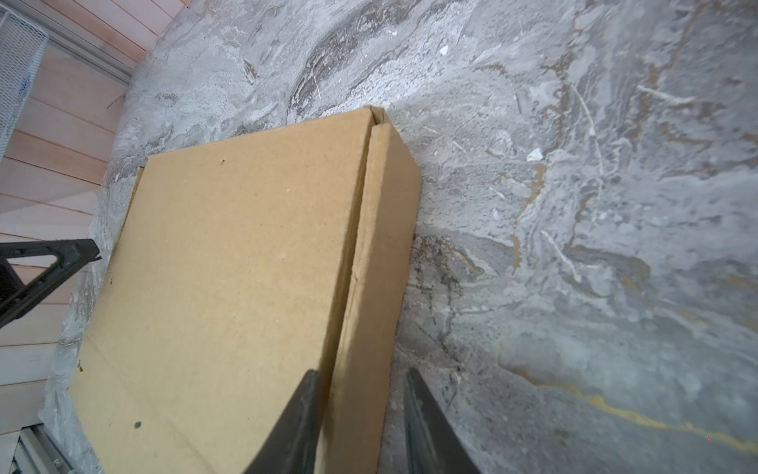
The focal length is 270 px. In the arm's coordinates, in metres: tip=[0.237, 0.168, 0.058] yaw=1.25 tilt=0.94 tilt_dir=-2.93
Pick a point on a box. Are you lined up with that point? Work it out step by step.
Box: at (238, 267)
Going straight down, the gripper lands at: (357, 383)
Gap right in the picture ~ -0.071 m
Gap up in the picture ~ 0.046 m
Picture right, in the arm's axes = (cos(yaw), sin(yaw)) = (cos(1.25), sin(1.25)) = (0.315, 0.949)
Picture up, in the arm's axes = (-sin(yaw), cos(yaw)) = (-0.949, 0.315)
Move = gap right * picture right + gap up * picture up = -0.071 * (0.315, 0.949) + 0.046 * (-0.949, 0.315) = (-0.066, -0.053) m
Goal = tip + move = (0.237, 0.168) + (-0.066, -0.053) = (0.171, 0.115) m
Distance to move = sqrt((-0.066)**2 + (-0.053)**2) = 0.085 m
Lined up (within 0.02 m)? 0.085 >= 0.02, so no
